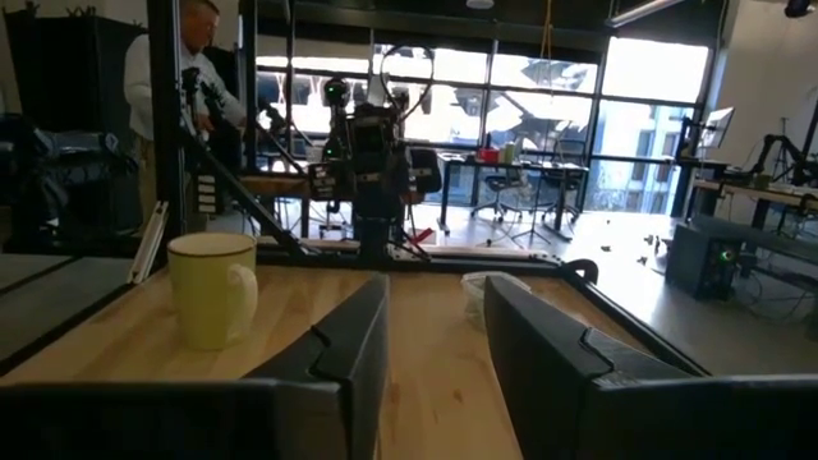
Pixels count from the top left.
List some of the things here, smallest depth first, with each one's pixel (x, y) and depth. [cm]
- yellow mug: [215, 288], 44.5 cm
- black computer tower: [702, 263], 309.4 cm
- computer monitor: [715, 128], 363.2 cm
- office chair: [511, 178], 422.9 cm
- office chair: [552, 180], 436.3 cm

